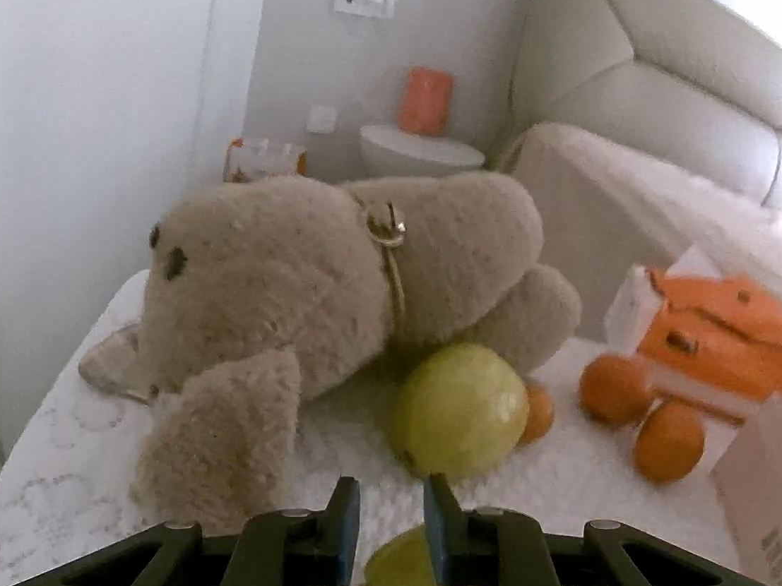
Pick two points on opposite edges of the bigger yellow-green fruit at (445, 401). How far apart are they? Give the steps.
Actual size ~ 5.5 cm
Edges: (416, 369), (499, 461)
Size in pixels = sqrt((499 - 416)**2 + (461 - 369)**2) = 124 px
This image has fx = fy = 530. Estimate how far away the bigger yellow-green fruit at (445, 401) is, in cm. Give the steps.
Depth = focal length * actual size / size in pixels = 530 * 5.5 / 124 = 23.5 cm
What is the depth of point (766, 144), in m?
1.257
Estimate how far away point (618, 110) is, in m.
1.219
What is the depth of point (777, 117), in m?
1.210
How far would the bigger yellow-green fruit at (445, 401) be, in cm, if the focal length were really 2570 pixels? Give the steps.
Depth = focal length * actual size / size in pixels = 2570 * 5.5 / 124 = 114.0 cm
